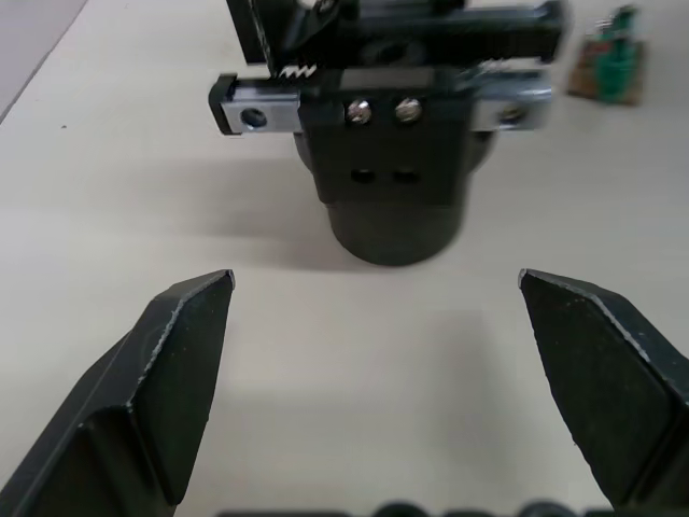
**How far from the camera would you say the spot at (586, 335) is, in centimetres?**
7.4 cm

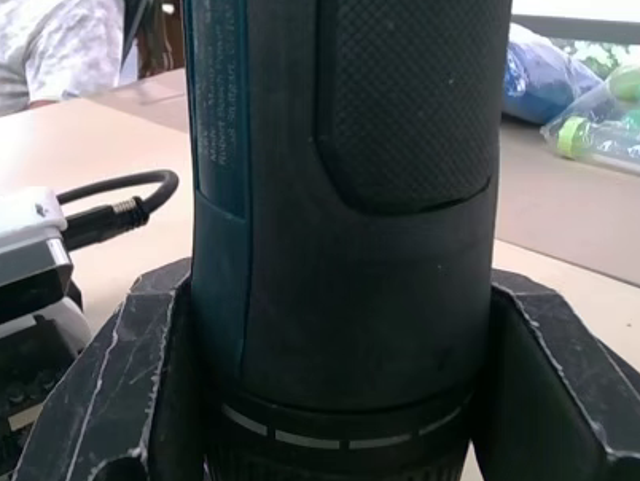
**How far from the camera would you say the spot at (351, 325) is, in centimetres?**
6.8 cm

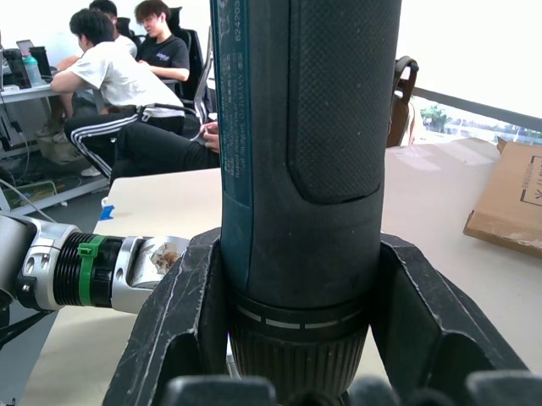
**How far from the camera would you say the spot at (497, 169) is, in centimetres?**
54.3 cm

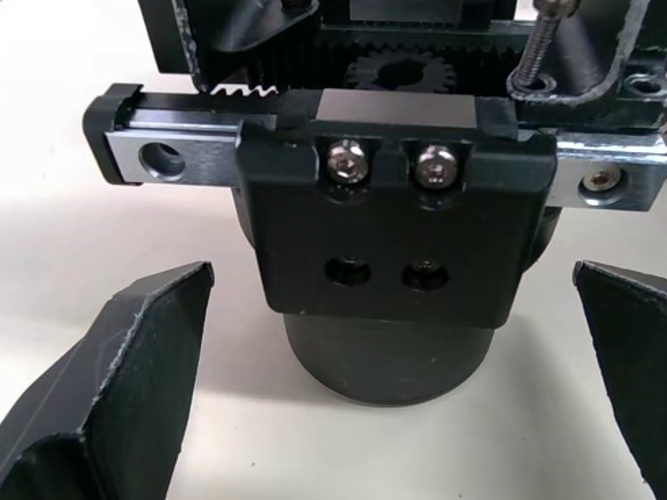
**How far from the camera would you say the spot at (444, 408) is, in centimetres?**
10.8 cm

